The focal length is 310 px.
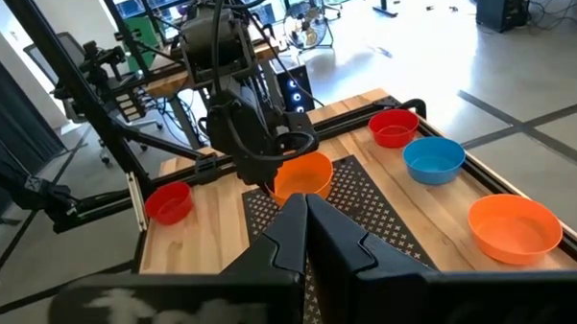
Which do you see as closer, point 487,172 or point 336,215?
point 336,215

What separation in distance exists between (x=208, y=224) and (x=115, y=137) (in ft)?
0.998

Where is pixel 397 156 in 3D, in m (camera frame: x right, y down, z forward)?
(0.259, -0.013, 0.749)

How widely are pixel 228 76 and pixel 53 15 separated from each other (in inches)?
163.45

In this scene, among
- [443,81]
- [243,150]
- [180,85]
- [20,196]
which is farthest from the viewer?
[443,81]

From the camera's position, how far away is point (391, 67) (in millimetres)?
3149

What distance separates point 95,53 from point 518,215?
1.997 metres

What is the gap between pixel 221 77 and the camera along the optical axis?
1.161 feet

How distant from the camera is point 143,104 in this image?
6.170 feet

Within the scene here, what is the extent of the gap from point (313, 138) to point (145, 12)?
253.0 cm

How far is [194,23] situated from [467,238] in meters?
0.537

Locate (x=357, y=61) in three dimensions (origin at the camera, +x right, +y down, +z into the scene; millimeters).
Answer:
(768, -1118, 3495)

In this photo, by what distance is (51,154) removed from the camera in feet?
11.202

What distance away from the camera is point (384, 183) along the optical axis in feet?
2.265

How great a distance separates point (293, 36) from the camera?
4.194m

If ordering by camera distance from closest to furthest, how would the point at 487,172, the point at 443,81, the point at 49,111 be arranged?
the point at 487,172 < the point at 443,81 < the point at 49,111

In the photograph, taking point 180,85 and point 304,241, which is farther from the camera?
point 180,85

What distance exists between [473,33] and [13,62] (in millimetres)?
4903

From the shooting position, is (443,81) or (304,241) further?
(443,81)

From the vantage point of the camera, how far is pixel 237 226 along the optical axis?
27.47 inches

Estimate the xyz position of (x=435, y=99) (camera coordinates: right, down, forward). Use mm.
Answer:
(1158, -497, 2484)

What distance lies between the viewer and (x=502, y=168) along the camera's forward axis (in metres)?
1.729

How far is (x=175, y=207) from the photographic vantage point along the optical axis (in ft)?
2.440
